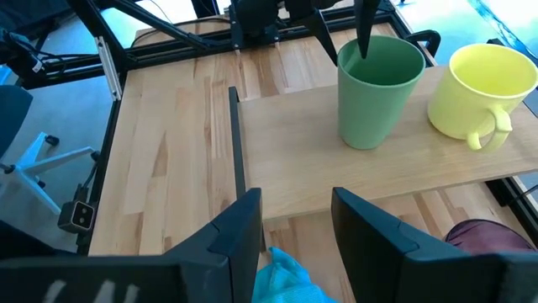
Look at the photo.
Filling the blank in 'the green cup is to the ___ of the yellow mug', which word makes it true, left or right? -> left
Sweeping a vertical line from the image's left edge toward its right, would it reach the green cup before the yellow mug? -> yes
